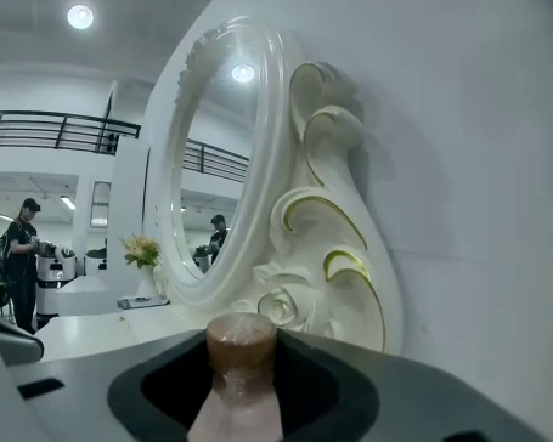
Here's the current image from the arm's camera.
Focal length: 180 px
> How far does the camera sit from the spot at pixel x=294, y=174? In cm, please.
17.4
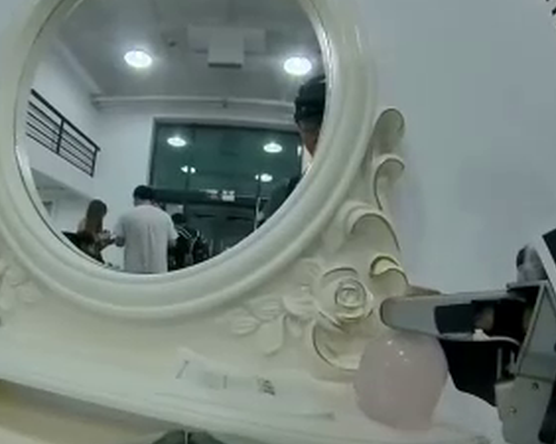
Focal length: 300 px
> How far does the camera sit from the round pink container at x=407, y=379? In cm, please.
23.3
